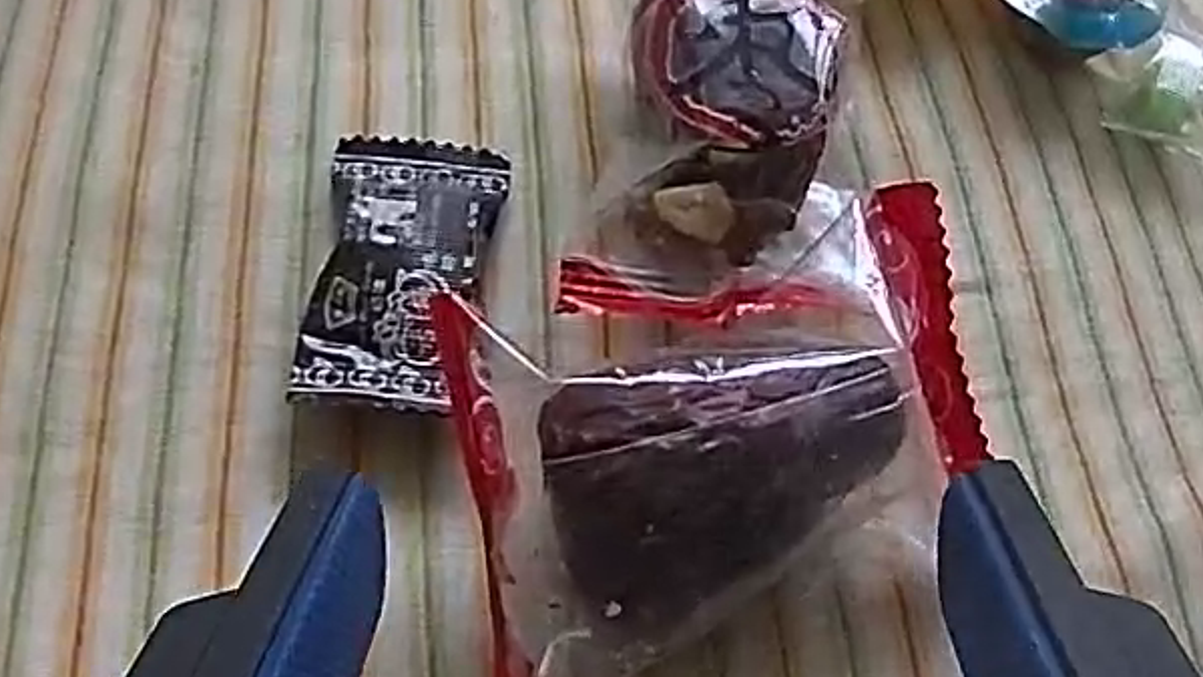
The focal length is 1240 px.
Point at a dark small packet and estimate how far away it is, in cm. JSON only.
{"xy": [422, 205], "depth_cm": 18.3}
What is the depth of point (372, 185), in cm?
19.0
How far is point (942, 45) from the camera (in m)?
0.239
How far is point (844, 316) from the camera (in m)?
0.168
